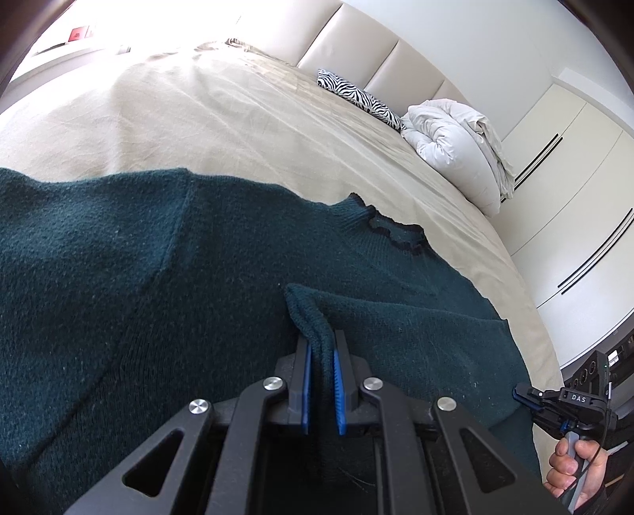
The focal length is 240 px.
[request] what's the real distance the bed at pixel x=238, y=118 to the spot at pixel x=285, y=279
No need to be exact.
[reply] ~23 centimetres
[request] how far is it the spot at pixel x=206, y=104 to the spot at pixel x=359, y=247
No need to be exact.
[reply] ~26 centimetres
[request] Give the depth of the bed at pixel x=238, y=118 relative to the camera. No need to be exact.
[reply] ~24 centimetres
[request] Looking at this photo, what's the depth of the spot at pixel x=285, y=279? No need to be exact.
[reply] ~14 centimetres
[request] is the spot at pixel x=151, y=391 behind the spot at pixel x=410, y=101 depth-wise
[reply] no
